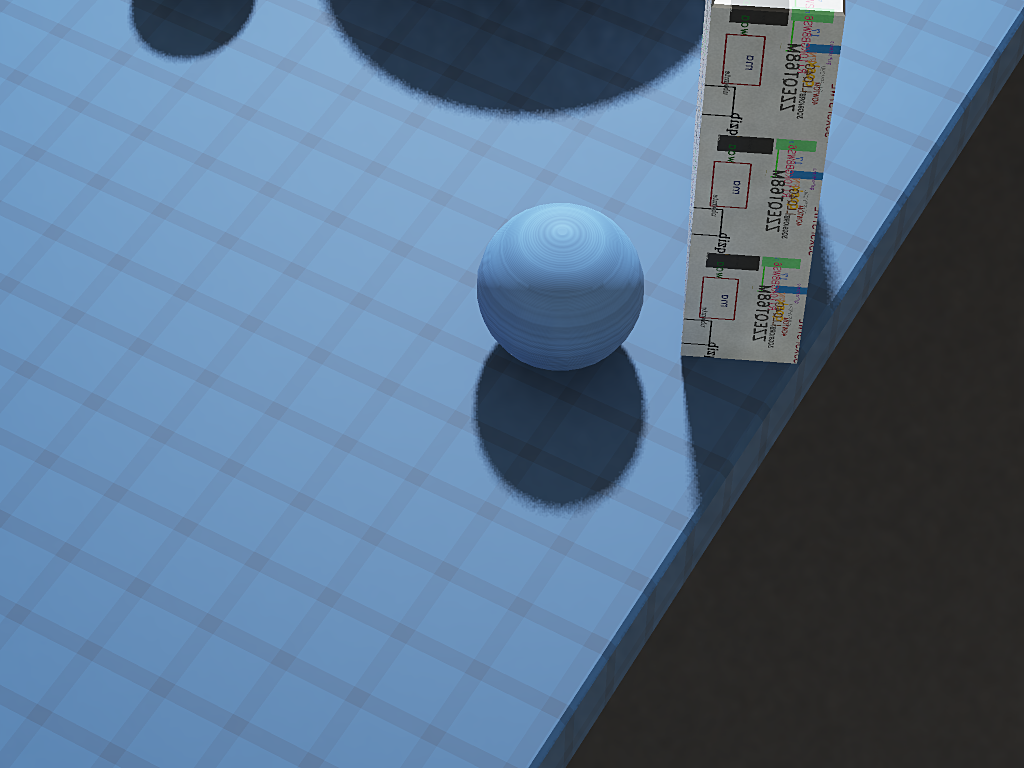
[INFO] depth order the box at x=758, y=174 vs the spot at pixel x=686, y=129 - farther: the spot at pixel x=686, y=129
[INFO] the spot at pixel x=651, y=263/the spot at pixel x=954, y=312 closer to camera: the spot at pixel x=651, y=263
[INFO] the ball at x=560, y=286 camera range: 91.0 cm
